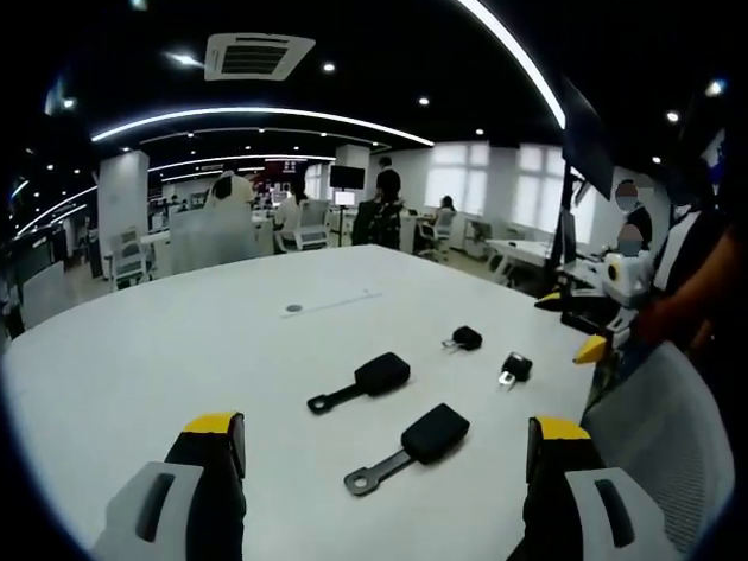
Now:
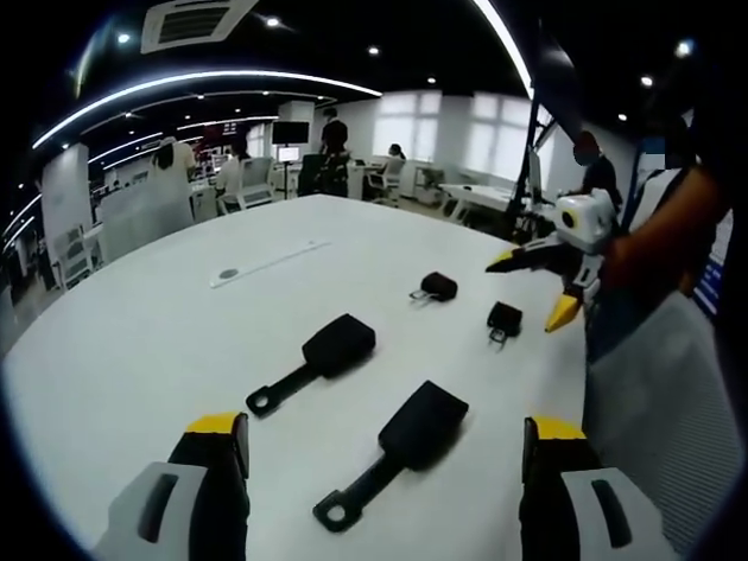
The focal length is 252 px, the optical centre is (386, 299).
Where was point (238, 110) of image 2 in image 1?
[296, 148]
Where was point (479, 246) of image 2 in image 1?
[508, 305]
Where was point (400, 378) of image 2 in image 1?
[425, 403]
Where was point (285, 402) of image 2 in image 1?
[337, 407]
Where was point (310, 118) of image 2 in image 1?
[365, 163]
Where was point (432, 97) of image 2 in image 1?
[481, 149]
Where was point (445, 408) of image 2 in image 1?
[453, 423]
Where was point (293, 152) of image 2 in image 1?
[349, 197]
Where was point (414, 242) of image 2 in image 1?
[454, 298]
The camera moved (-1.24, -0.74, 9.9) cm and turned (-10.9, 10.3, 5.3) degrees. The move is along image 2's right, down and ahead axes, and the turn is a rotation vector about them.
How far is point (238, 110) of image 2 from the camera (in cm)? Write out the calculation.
Same point in image 1: (296, 148)
Lens distortion: too large to triangulate
Depth ≈ 389.0 cm
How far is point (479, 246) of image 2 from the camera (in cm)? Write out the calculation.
Same point in image 1: (508, 305)
Lens distortion: too large to triangulate
Depth ≈ 65.4 cm
